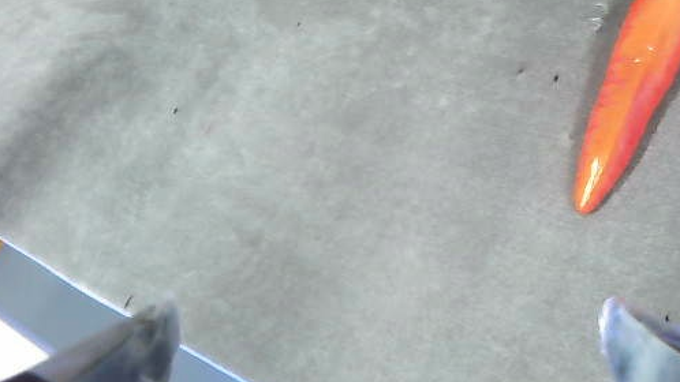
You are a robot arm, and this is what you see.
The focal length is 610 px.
Along the line the hand is pointing, how far ahead of the fingertips does the carrot @ (660,27) lie? Answer in cm. Round it. Answer in a sentence. -> To be level with the carrot @ (660,27), the gripper must still advance 24 centimetres.
Report the carrot @ (660,27)'s offset above or below the gripper's aim line in the gripper's frame. Answer in cm. Round it. Answer in a sentence. -> In the wrist camera image, the vertical offset of the carrot @ (660,27) from the gripper's pointing line is 4 centimetres up.
side-to-side offset of the carrot @ (660,27) from fingertips
Answer in cm. Round it. Answer in a sentence. -> The arm's lateral step to align the jaws with the carrot @ (660,27) is 15 centimetres to the right.
